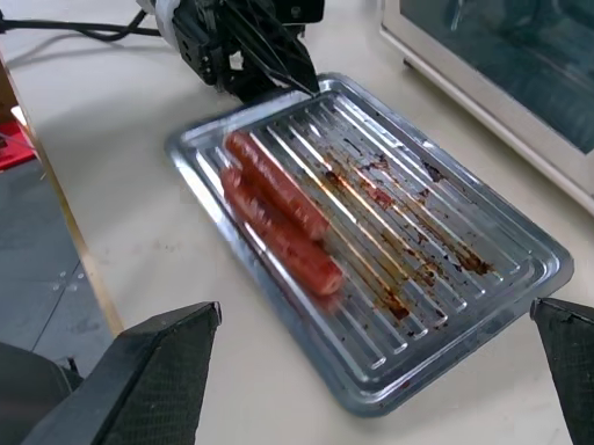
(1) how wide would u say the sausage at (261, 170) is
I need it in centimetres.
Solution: I'd estimate 1.8 cm.
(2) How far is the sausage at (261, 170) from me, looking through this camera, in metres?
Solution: About 0.285 m.
